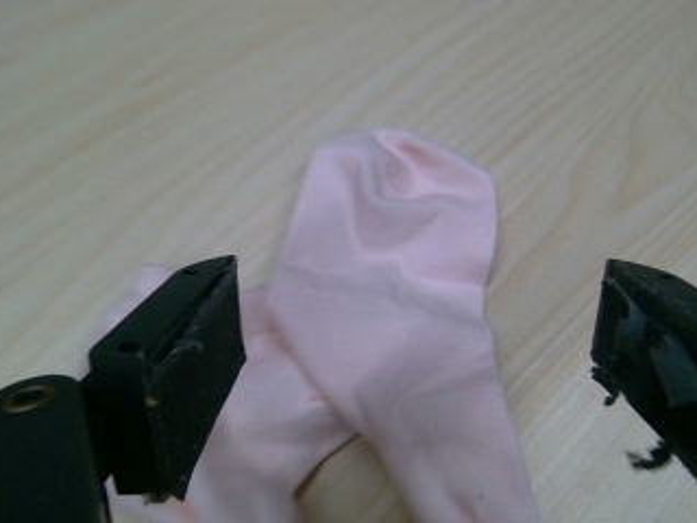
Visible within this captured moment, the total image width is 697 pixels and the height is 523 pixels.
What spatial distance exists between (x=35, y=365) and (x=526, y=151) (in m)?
0.220

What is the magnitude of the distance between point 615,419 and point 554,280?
0.185ft

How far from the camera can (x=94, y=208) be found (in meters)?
0.209

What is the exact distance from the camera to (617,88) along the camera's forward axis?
231 mm

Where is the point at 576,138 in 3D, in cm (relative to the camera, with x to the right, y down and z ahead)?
(10.8, -5.9, 21.8)

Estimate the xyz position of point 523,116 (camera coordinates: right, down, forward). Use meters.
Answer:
(0.085, -0.070, 0.224)

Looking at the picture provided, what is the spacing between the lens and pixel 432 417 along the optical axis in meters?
0.168

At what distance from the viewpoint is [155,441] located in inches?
2.71

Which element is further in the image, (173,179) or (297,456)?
(173,179)

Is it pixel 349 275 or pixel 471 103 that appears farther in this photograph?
pixel 471 103

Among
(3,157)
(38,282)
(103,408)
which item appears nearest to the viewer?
(103,408)

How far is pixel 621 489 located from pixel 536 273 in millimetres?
82

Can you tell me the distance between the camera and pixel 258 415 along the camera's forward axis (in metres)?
0.170

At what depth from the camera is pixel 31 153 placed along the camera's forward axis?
22.2 centimetres

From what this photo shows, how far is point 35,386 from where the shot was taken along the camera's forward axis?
0.068m

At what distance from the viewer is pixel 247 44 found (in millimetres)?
249

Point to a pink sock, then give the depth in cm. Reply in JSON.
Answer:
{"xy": [395, 317], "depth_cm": 18.4}

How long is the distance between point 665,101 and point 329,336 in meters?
0.204
